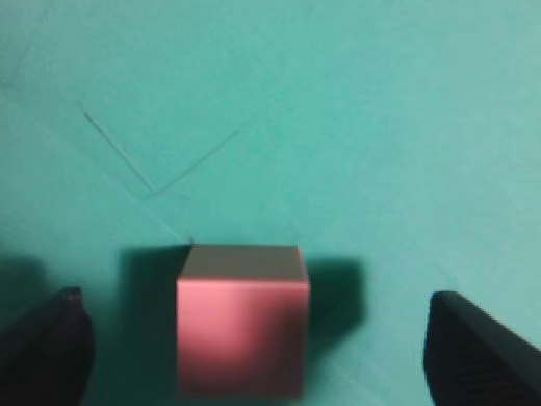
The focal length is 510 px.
Pixel x=465, y=369 and pixel x=123, y=235: which of them is farther from the lens?
Pixel x=123, y=235
Pixel x=155, y=231 and pixel x=538, y=382: which of them is farther from the lens?
Pixel x=155, y=231
How far does the camera sit from pixel x=264, y=180? I need it in centimetres.
14.6 centimetres
What's the as-the-crow-flies distance from pixel x=465, y=369 to pixel x=123, y=235? I need it in centimetres.
9.6 centimetres
Find the distance between pixel x=232, y=251 and the camera. I need it in centimetres.
14.2 centimetres
Length of the straight line joining pixel x=343, y=104 and pixel x=155, y=231? I need it in centimetres.
6.5 centimetres
What's the spatial distance between pixel x=538, y=382 and pixel x=232, y=251? I need it in centimetres.
8.0 centimetres
Is the separation between pixel x=343, y=104 and the camera under 20 centimetres? Reply YES or NO.
YES
